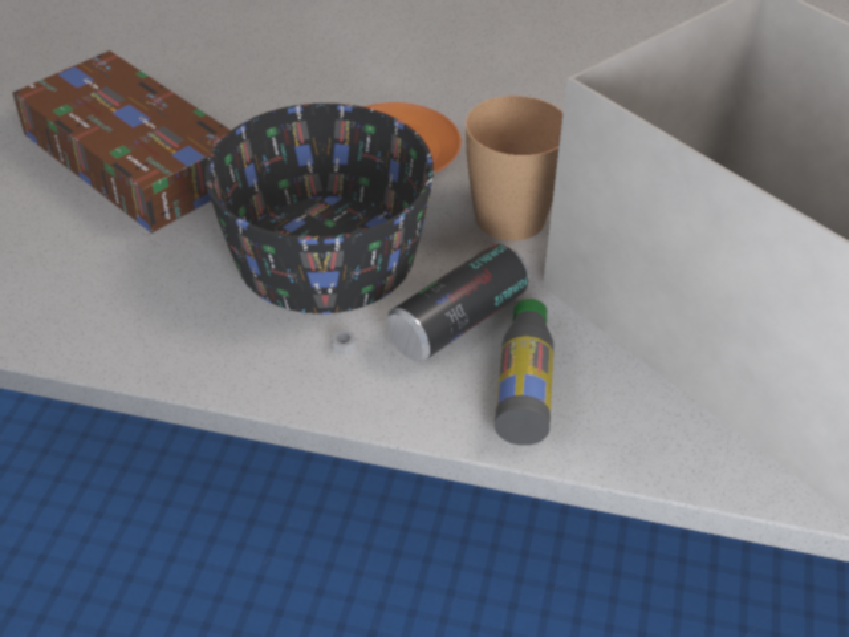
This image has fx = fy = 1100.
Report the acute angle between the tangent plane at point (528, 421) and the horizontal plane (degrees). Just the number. 90
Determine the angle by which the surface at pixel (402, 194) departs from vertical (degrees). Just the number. 11
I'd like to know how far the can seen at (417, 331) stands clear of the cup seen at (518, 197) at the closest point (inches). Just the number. 2
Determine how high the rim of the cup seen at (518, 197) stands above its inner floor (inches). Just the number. 4
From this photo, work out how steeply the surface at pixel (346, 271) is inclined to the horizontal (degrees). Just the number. 81
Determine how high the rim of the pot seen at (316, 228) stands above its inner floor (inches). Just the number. 4
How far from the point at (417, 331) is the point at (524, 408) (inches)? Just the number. 5
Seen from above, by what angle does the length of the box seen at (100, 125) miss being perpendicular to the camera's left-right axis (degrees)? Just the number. 46
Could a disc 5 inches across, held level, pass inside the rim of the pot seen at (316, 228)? Yes
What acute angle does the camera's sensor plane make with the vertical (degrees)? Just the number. 44
